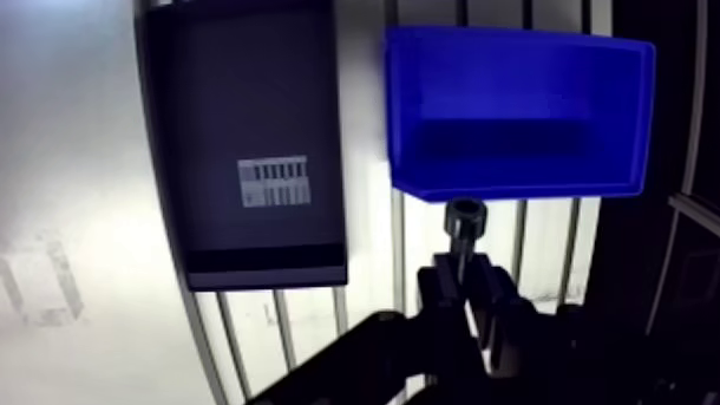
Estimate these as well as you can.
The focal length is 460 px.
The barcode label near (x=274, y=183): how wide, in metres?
0.036 m
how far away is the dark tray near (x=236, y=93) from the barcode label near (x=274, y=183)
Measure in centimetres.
7.1 cm
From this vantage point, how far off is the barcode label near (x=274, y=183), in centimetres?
32.1 cm
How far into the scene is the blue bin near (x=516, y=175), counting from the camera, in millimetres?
289 mm
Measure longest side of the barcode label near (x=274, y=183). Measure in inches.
2.0 in
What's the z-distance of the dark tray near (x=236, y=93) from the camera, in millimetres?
294 mm
